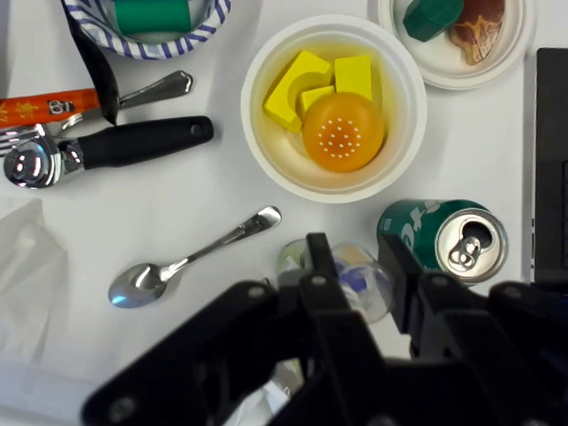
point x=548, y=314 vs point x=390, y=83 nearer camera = point x=548, y=314
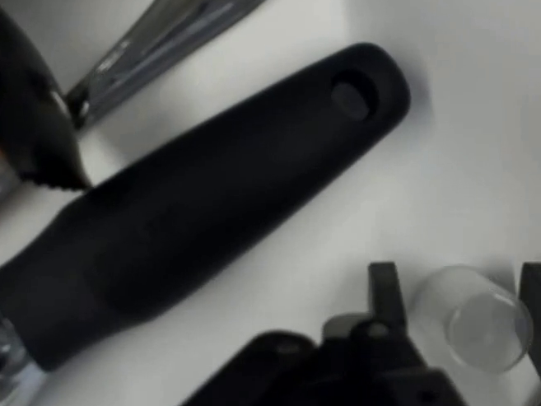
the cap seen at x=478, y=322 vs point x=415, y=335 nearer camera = the cap seen at x=478, y=322
